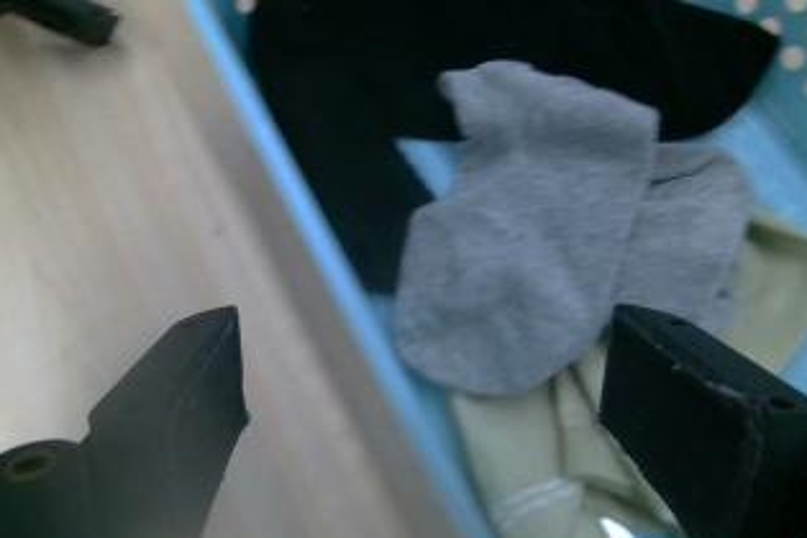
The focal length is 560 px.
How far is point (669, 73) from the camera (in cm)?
21.8
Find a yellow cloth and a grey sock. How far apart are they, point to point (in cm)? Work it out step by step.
Yellow cloth: at (557, 477), depth ≈ 18.7 cm
Grey sock: at (516, 247), depth ≈ 20.2 cm
Offset in the image plane ≈ 8.0 cm
Depth offset = 20.2 - 18.7 = 1.5 cm
Total distance = sqrt(offset in the image plane^2 + depth offset^2) = sqrt(8.0^2 + 1.5^2) = 8.1 cm
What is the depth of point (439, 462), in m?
0.132
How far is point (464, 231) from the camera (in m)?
0.208
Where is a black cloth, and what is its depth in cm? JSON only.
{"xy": [349, 57], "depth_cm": 24.1}
